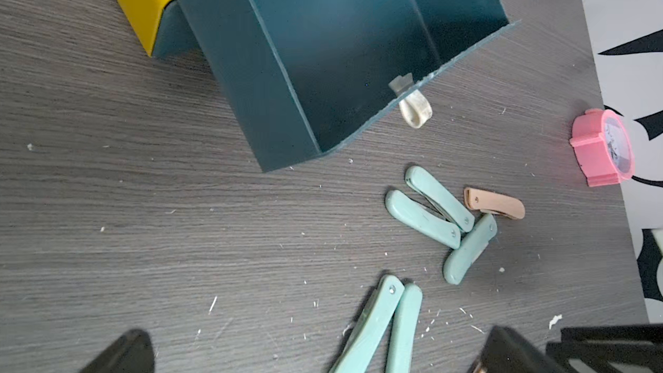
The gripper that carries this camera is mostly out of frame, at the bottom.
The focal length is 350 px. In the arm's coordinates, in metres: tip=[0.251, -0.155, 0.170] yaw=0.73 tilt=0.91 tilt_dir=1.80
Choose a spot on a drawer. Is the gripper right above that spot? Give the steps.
Drawer: pixel (251, 86)
Where the gripper would land: (182, 302)
Gap right in the picture ~ -0.004 m
Gap up in the picture ~ 0.092 m
Picture right, in the arm's axes = (cos(yaw), sin(yaw)) = (cos(0.73), sin(0.73)) = (0.745, 0.667)
Picture up, in the arm's axes = (-sin(yaw), cos(yaw)) = (-0.667, 0.745)
Move = gap right * picture right + gap up * picture up = -0.004 * (0.745, 0.667) + 0.092 * (-0.667, 0.745) = (-0.064, 0.066) m
Goal = tip + move = (0.251, -0.155) + (-0.064, 0.066) = (0.187, -0.089) m
Distance to move = sqrt((-0.064)**2 + 0.066**2) = 0.092 m
Lined up (within 0.02 m)? 0.092 >= 0.02, so no
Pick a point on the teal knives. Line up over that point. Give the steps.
Teal knives: pixel (400, 348)
Where the gripper would land: (182, 302)
Gap right in the picture ~ 0.174 m
Gap up in the picture ~ -0.041 m
Picture right, in the arm's axes = (cos(yaw), sin(yaw)) = (cos(0.73), sin(0.73)) = (0.745, 0.667)
Picture up, in the arm's axes = (-sin(yaw), cos(yaw)) = (-0.667, 0.745)
Move = gap right * picture right + gap up * picture up = 0.174 * (0.745, 0.667) + (-0.041) * (-0.667, 0.745) = (0.157, 0.086) m
Goal = tip + move = (0.251, -0.155) + (0.157, 0.086) = (0.408, -0.069) m
Distance to move = sqrt(0.157**2 + 0.086**2) = 0.179 m
Lined up already (within 0.02 m)? 0.179 >= 0.02, so no
